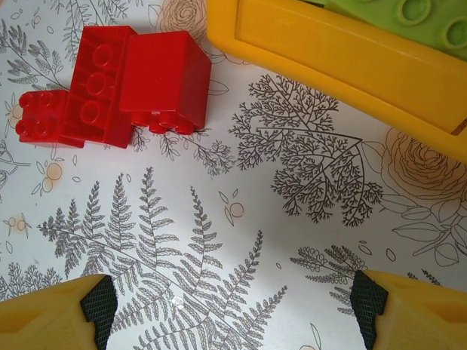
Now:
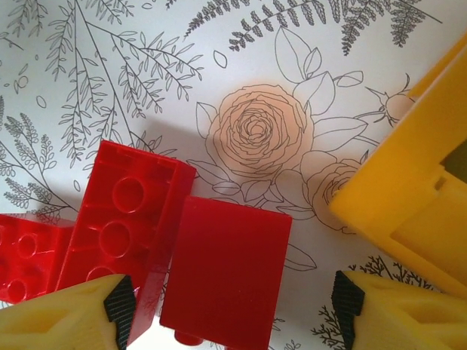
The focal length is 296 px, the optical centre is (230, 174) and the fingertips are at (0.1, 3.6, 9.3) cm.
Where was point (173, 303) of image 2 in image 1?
[127, 96]
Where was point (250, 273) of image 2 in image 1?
[166, 67]
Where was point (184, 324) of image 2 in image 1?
[134, 106]
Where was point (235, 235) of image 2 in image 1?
[157, 50]
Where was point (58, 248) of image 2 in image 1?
[64, 102]
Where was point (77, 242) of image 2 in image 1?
[73, 91]
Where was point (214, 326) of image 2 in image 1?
[150, 101]
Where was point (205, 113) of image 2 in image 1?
[154, 11]
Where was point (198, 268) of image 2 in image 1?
[139, 72]
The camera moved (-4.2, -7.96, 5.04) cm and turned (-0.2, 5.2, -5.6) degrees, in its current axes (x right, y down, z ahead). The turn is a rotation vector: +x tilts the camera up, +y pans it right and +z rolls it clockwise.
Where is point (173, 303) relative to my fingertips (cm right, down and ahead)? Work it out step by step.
In image 1: (127, 96)
Lens distortion: small
Corrected for the turn = (127, 96) rotated by (0.2, -5.2, 5.6) degrees = (104, 81)
Shift in y = 81 - 303 = -222 px
Pixels from centre = 81 - 174 = -93 px
Depth = (focal length · move down - pixels from centre · move ahead) / shift = (296 · (-7.96) - (-93) · 5.04) / (-222) = (-2356.16 - (-468.72)) / (-222) = -1887.44 / (-222) = 8.5 cm
Right of the camera = (x - centre x) · depth / focal length = (173 - 230) · 8.5 / 296 = -1.6 cm
Down from the camera = (y - centre y) · depth / focal length = (303 - 174) · 8.5 / 296 = 3.7 cm
From the fingertips = (right, down, depth) - fingertips = (-1.6, 3.7, 8.5) - (0.1, 3.6, 9.3) = (-1.7, 0.1, -0.8) cm
Would the fingertips close on that exact spot? yes
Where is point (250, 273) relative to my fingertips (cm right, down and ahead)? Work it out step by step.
In image 1: (166, 67)
Lens distortion: small
Corrected for the turn = (166, 67) rotated by (0.2, -5.2, 5.6) degrees = (148, 56)
Shift in y = 56 - 273 = -217 px
Pixels from centre = 56 - 174 = -118 px
Depth = (focal length · move down - pixels from centre · move ahead) / shift = (296 · (-7.96) - (-118) · 5.04) / (-217) = (-2356.16 - (-594.72)) / (-217) = -1761.44 / (-217) = 8.1 cm
Right of the camera = (x - centre x) · depth / focal length = (250 - 230) · 8.1 / 296 = 0.5 cm
Down from the camera = (y - centre y) · depth / focal length = (273 - 174) · 8.1 / 296 = 2.7 cm
From the fingertips = (right, down, depth) - fingertips = (0.5, 2.7, 8.1) - (0.1, 3.6, 9.3) = (0.4, -0.9, -1.2) cm
Would the fingertips close on that exact spot? maybe
